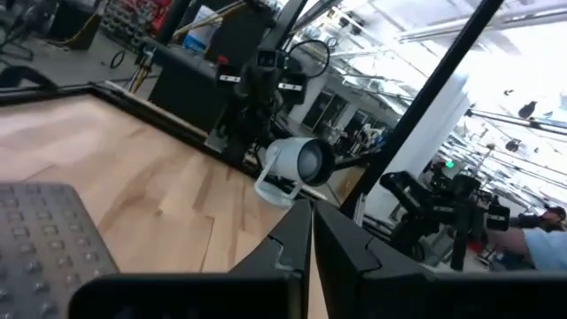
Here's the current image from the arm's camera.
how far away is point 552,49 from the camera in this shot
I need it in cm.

It's 248.0cm away.

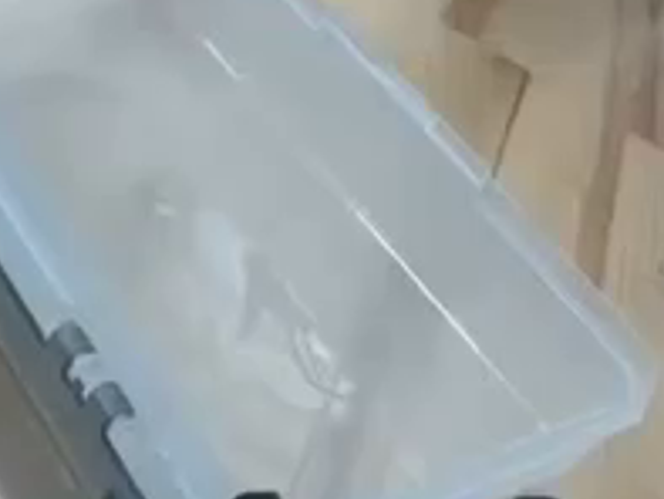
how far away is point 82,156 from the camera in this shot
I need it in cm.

It's 23.4cm away.

